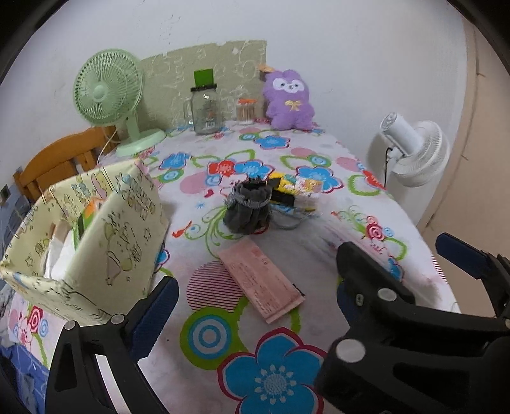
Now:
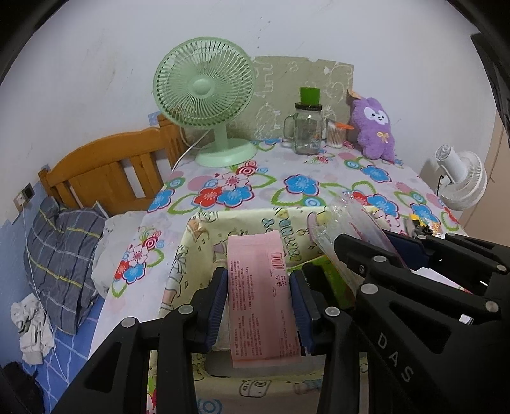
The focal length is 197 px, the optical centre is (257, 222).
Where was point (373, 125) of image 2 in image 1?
[280, 95]
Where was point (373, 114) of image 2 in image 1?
[283, 84]
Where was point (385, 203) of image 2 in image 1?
[256, 168]
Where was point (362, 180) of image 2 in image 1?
[245, 149]
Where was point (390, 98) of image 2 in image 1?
[315, 68]
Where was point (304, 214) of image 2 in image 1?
[88, 176]
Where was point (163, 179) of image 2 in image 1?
hidden
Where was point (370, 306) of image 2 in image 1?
on the gripper
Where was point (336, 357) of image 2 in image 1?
on the gripper
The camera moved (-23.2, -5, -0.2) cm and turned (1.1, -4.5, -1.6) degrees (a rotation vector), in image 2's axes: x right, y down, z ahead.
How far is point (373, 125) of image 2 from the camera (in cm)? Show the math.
Same point in image 1: (280, 95)
Lens distortion: too large to triangulate
Depth ≈ 45.2 cm
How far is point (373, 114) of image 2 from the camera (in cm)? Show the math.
Same point in image 1: (283, 84)
Lens distortion: too large to triangulate
Depth ≈ 45.0 cm
